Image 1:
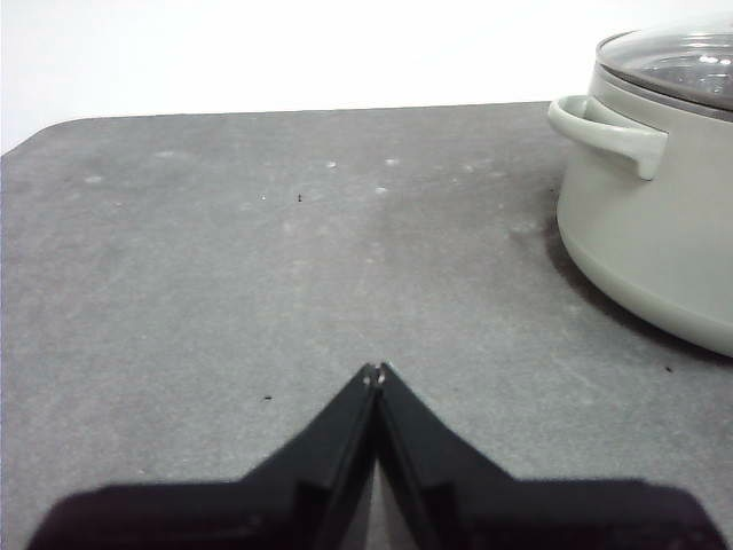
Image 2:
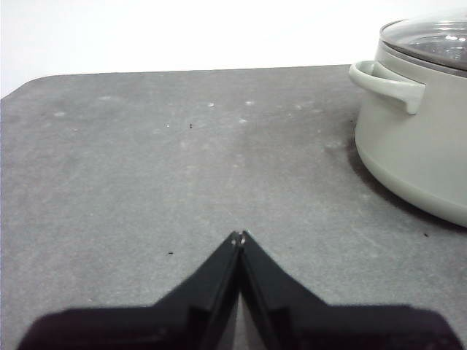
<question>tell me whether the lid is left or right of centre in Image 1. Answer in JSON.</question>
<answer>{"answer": "right"}</answer>
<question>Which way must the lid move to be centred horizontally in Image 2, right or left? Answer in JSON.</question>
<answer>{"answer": "left"}</answer>
